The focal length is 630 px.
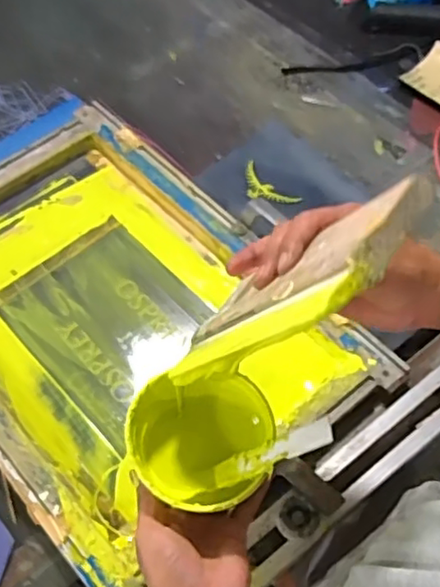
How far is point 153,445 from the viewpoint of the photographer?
1.653ft

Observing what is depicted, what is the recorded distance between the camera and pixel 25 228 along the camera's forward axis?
0.777m

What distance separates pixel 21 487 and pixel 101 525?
0.086 m

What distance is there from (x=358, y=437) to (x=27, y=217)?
18.73 inches

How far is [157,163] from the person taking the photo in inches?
32.35

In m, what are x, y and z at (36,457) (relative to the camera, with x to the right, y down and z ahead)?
(-0.185, 0.166, 0.595)

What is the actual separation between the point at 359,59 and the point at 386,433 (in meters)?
0.575

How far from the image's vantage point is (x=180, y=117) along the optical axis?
893 millimetres

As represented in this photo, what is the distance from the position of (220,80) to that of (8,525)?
2.154ft

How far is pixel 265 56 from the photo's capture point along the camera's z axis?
0.960 m

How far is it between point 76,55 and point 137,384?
519 millimetres

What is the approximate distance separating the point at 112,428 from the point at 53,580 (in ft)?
0.529

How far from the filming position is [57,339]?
0.692 meters

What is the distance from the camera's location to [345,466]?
601mm

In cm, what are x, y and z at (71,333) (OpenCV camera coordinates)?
(-17.1, 4.8, 69.6)

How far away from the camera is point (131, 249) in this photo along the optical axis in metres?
0.768

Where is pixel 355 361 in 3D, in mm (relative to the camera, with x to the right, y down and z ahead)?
(138, 76, 668)

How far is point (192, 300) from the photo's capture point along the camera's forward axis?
2.411ft
